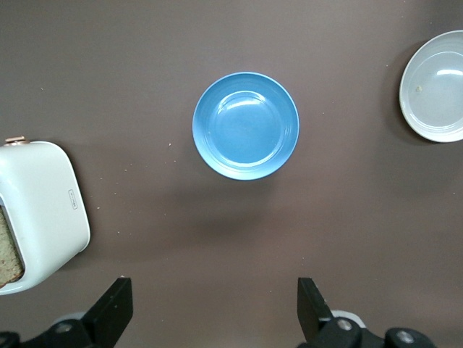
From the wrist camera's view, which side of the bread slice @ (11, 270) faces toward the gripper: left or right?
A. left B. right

B

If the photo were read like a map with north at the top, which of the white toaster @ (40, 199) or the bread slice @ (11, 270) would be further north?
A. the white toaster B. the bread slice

A

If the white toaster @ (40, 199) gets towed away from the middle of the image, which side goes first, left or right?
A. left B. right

A

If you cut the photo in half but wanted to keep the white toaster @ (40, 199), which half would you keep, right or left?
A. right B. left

B

